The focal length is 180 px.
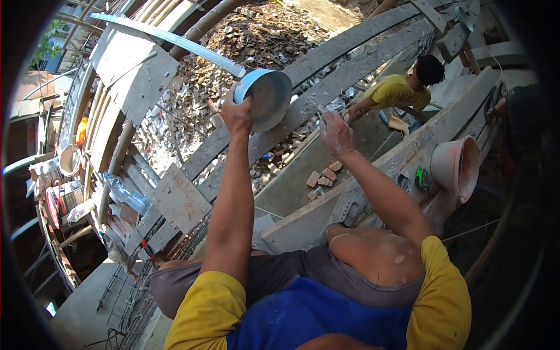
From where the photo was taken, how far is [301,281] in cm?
29.6

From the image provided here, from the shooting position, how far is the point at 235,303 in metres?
0.201

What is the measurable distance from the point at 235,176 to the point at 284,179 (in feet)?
6.925

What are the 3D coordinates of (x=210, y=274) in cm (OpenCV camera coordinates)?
(-10.2, 14.6, 22.2)

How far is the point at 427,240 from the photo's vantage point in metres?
0.181

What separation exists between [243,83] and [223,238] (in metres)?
0.330

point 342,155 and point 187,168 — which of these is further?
point 187,168

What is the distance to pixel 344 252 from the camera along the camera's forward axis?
0.837 feet

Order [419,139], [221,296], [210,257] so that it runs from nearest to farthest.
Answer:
[221,296] → [210,257] → [419,139]

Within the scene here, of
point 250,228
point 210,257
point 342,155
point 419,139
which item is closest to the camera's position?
point 210,257

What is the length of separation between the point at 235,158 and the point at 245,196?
3.09 inches

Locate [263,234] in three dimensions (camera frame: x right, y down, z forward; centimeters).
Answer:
(-6.1, 20.8, 61.5)

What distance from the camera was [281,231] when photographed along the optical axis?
604mm

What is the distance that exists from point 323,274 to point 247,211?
18.1 centimetres

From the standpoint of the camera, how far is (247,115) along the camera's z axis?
363 mm

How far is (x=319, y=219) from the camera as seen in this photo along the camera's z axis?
1.887 feet

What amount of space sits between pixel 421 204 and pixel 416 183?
15.0cm

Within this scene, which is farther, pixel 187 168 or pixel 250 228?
pixel 187 168

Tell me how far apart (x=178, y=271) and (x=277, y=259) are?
0.248m

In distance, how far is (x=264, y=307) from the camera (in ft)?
0.764

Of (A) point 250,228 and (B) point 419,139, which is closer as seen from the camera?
(A) point 250,228

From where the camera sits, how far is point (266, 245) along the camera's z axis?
0.594 m

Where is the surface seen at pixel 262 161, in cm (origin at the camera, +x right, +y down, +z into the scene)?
(-24.0, -19.5, 248.2)
